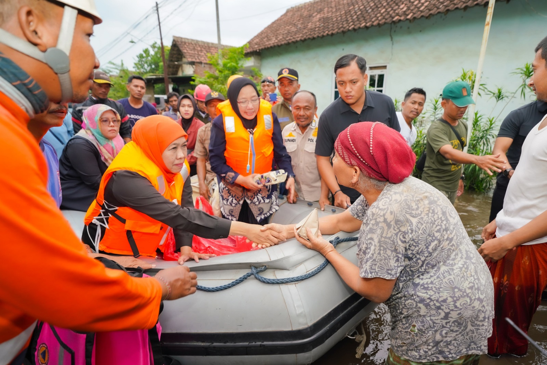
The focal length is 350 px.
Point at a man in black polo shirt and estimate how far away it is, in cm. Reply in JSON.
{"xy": [348, 116], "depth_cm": 200.2}
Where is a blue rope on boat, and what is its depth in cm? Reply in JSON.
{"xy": [275, 281], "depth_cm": 131.8}
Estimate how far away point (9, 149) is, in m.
0.625
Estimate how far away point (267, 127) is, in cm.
214.6
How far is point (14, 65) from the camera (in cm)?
66.7
